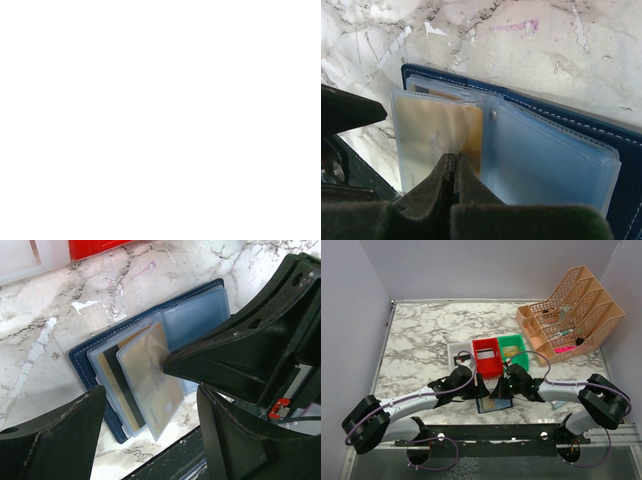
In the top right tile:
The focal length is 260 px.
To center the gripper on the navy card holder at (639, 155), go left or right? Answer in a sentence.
To grasp the navy card holder at (639, 155), the jaws have to slide right.
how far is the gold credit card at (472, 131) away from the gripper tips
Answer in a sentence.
The gold credit card at (472, 131) lies roughly 19 mm from the fingertips.
